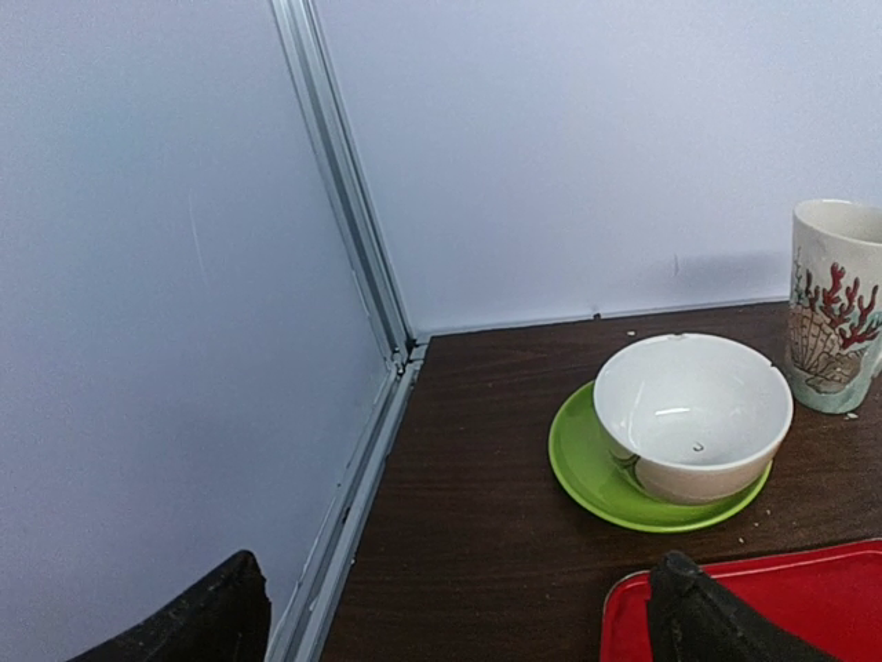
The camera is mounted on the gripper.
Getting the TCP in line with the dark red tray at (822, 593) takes 7.7 inches right and 4.1 inches down.
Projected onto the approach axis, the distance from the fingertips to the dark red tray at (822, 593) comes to 1.5 inches.
